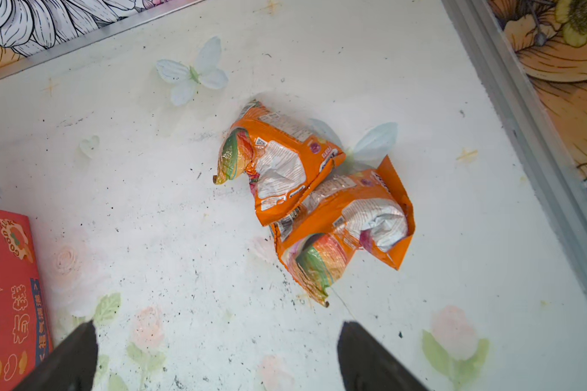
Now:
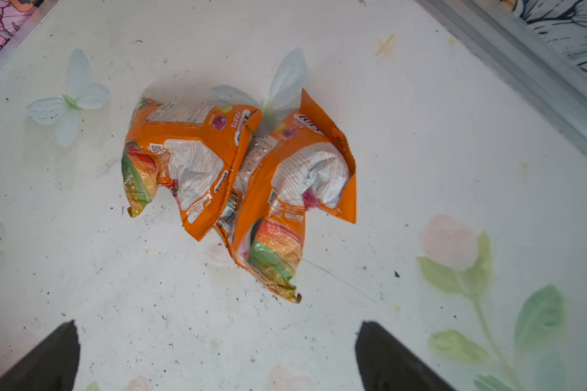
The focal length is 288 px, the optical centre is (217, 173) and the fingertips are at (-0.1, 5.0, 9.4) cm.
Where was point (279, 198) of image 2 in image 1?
[345, 224]
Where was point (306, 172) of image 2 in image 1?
[374, 216]
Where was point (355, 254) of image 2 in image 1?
[373, 302]
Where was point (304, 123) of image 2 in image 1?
[379, 181]
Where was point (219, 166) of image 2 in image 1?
[302, 180]
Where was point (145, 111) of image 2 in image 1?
[258, 111]
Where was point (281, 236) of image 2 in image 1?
[335, 252]
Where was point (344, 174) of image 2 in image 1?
[404, 232]
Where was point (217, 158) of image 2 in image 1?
[303, 173]
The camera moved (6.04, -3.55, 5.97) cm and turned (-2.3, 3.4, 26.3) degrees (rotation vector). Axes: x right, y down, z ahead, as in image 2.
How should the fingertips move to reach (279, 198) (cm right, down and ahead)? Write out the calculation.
Same point in image 1: (345, 224)
Lens distortion: small
Corrected for the turn = (345, 224) rotated by (2.3, -3.4, -26.3) degrees = (332, 155)
Shift in x = 332 - 279 = 53 px
Pixels from centre = 332 - 217 = 115 px
Depth = (focal length × move right - pixels from centre × move ahead) / shift = (288 × 6.04 - 115 × 5.97) / 53 = (1739.52 - 686.55) / 53 = 1052.97 / 53 = 19.9 cm
Right of the camera = (x - centre x) × depth / focal length = (279 - 217) × 19.9 / 288 = 4.3 cm
Down from the camera = (y - centre y) × depth / focal length = (198 - 173) × 19.9 / 288 = 1.7 cm
Offset = (right, down, depth) - fingertips = (4.3, 1.7, 19.9) - (-0.1, 5.0, 9.4) = (4.4, -3.3, 10.5) cm
If I closed now, would that point be between the fingertips? no
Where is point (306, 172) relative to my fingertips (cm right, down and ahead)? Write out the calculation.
Same point in image 1: (374, 216)
Lens distortion: small
Corrected for the turn = (374, 216) rotated by (2.3, -3.4, -26.3) degrees = (353, 136)
Shift in x = 353 - 306 = 47 px
Pixels from centre = 353 - 217 = 136 px
Depth = (focal length × move right - pixels from centre × move ahead) / shift = (288 × 6.04 - 136 × 5.97) / 47 = (1739.52 - 811.92) / 47 = 927.6 / 47 = 19.7 cm
Right of the camera = (x - centre x) × depth / focal length = (306 - 217) × 19.7 / 288 = 6.1 cm
Down from the camera = (y - centre y) × depth / focal length = (172 - 173) × 19.7 / 288 = -0.1 cm
Offset = (right, down, depth) - fingertips = (6.1, -0.1, 19.7) - (-0.1, 5.0, 9.4) = (6.2, -5.1, 10.3) cm
If I closed now, would that point be between the fingertips? no
